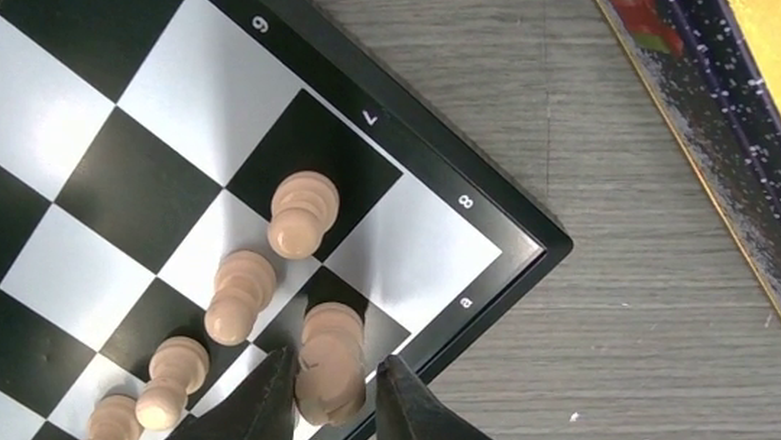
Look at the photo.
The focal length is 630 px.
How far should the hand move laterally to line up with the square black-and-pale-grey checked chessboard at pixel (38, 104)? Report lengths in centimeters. left: 6.9
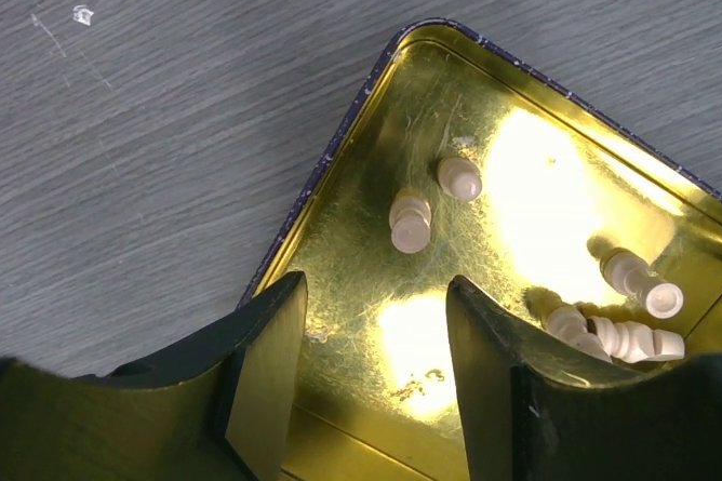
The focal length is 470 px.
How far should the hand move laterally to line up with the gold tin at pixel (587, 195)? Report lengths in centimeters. right: 8.7
